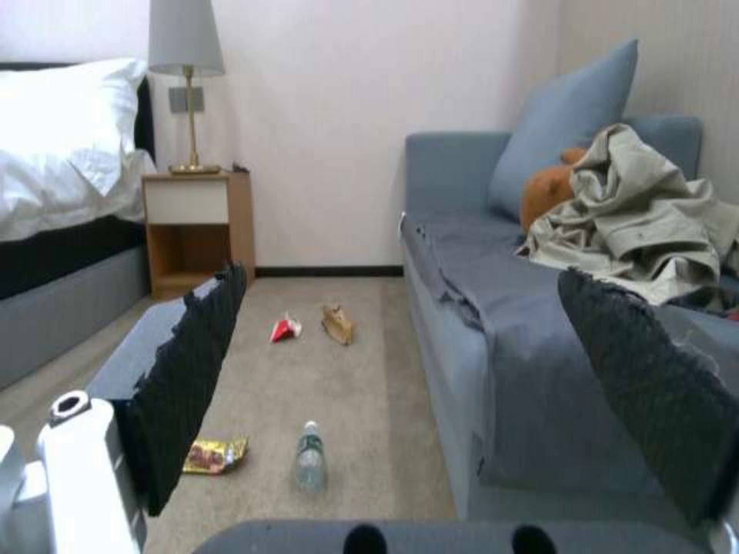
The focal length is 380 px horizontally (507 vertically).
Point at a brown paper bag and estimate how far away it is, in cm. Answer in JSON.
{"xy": [338, 324], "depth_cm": 140.9}
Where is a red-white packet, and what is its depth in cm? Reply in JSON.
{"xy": [286, 328], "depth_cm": 141.9}
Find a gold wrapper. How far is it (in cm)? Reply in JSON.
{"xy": [215, 455], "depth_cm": 84.4}
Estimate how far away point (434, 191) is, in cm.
186.8
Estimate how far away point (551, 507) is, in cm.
59.0
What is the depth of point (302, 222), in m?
2.060
